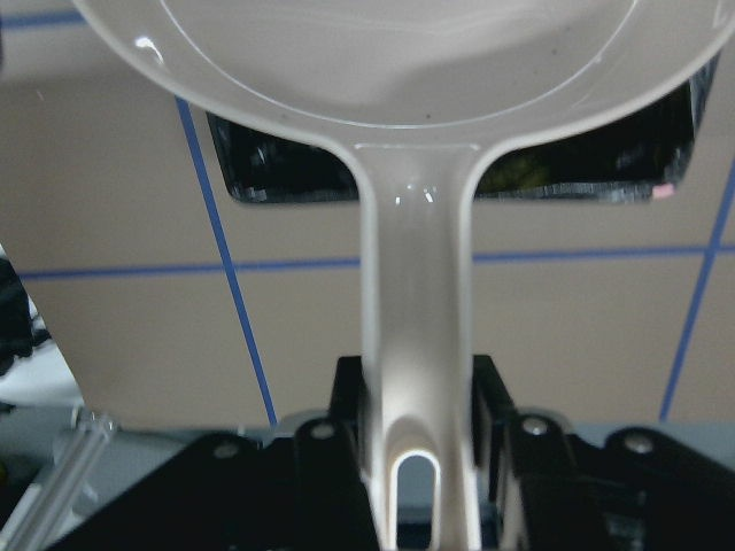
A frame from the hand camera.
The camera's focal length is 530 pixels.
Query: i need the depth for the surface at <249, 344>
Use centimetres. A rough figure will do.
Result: 60 cm
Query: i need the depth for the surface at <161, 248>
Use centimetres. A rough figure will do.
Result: 54 cm
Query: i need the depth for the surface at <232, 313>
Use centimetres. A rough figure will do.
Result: 58 cm
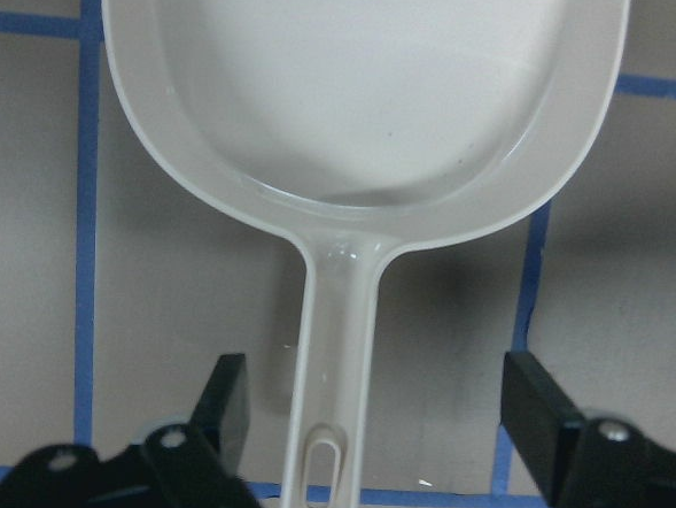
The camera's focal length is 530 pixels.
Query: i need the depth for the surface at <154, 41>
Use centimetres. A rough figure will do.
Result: 23 cm
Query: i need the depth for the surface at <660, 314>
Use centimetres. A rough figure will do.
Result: 30 cm
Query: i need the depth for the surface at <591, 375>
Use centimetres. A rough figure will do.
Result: 30 cm
